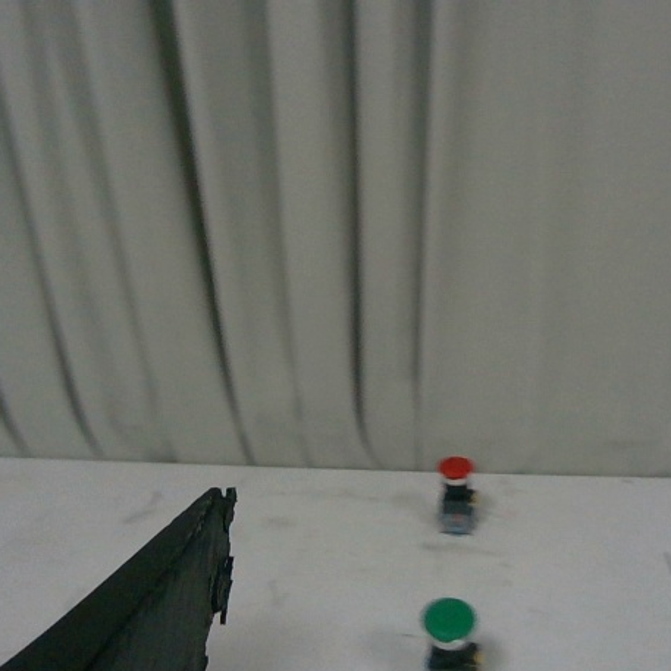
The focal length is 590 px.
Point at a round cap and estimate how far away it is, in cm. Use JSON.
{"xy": [447, 617], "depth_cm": 39.8}
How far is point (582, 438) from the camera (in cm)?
67.4
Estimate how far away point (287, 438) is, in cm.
74.1
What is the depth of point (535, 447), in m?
0.688
